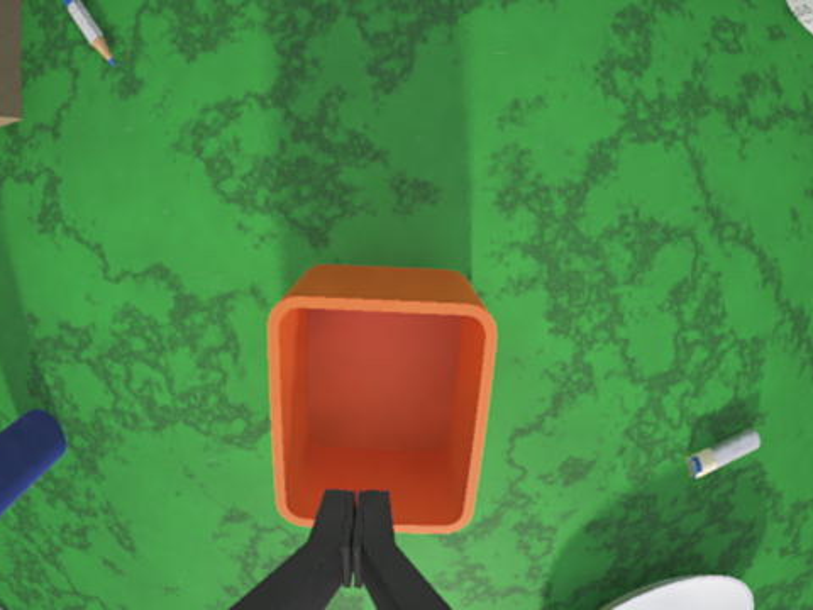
Quick one: lateral offset from the jaws to the battery? Round it.
21 centimetres right.
What's the remaining forward stroke to the cylinder near (7,465)? Round it.
6 centimetres.
From the wrist camera view, is the cylinder near (7,465) on the gripper's left side? (Y/N)
Y.
How far left/right must the TCP travel to sit in line with the surface at (317,368)? Round it.
3 centimetres left.
gripper has to go left to reach the surface at (417,439)? (Y/N)
N.
Question for the scene: gripper goes 6.9 centimetres ahead in its facing direction — is the battery still beyond it? (Y/N)
Y.
Report fingertip-to-bin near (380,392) range. Round it.
11 centimetres.
